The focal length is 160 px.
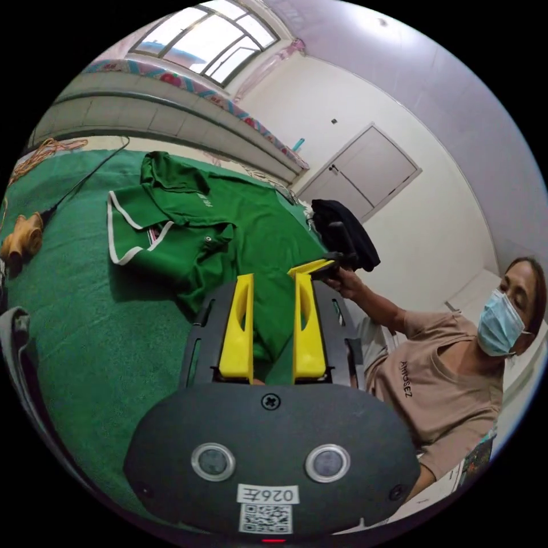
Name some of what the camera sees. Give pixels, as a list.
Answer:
- green cover (74, 319)
- person (450, 371)
- window (200, 40)
- dark cord (86, 176)

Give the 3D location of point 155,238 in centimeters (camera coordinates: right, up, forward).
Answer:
(-25.1, 8.5, 26.9)

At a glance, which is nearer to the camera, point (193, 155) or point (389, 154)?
point (193, 155)

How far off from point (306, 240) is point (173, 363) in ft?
2.690

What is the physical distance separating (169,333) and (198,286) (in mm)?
96

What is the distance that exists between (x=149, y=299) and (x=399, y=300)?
3147 mm

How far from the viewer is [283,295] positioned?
0.429 meters

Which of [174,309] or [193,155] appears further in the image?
[193,155]

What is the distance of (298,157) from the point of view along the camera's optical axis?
92.74 inches

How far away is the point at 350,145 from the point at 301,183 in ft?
4.215

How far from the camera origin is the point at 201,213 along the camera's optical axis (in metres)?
0.403

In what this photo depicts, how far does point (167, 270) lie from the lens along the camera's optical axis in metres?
0.224

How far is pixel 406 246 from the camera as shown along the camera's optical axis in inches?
86.80

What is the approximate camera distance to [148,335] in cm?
18.0

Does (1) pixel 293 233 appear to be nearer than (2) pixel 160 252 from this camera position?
No

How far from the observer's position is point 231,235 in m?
0.371

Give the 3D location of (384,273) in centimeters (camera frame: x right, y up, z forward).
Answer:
(192.0, 11.5, 249.3)

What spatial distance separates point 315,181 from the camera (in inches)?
110.76
